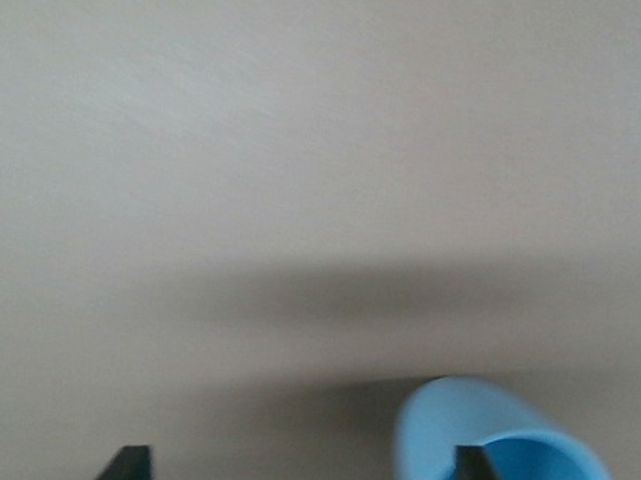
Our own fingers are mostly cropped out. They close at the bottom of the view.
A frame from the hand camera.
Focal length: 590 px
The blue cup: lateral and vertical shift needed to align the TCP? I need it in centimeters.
Needs 10.5 cm to the right and 5.1 cm down to point at the blue cup.
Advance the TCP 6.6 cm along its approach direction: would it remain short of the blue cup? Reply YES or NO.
YES.
